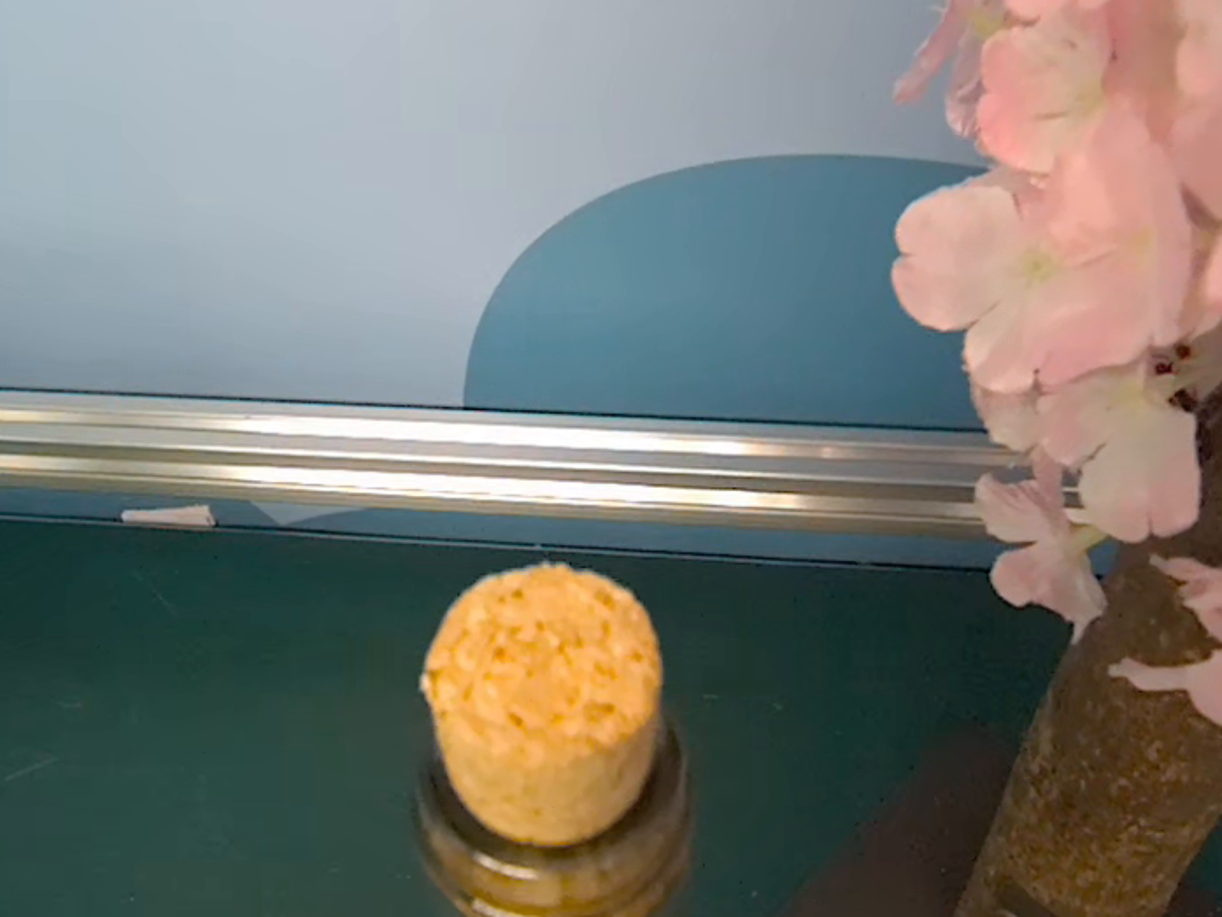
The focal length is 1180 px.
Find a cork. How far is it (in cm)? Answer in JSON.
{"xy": [542, 674], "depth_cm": 10.5}
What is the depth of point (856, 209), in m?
0.46
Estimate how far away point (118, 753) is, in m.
0.53
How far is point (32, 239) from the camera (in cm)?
54.0
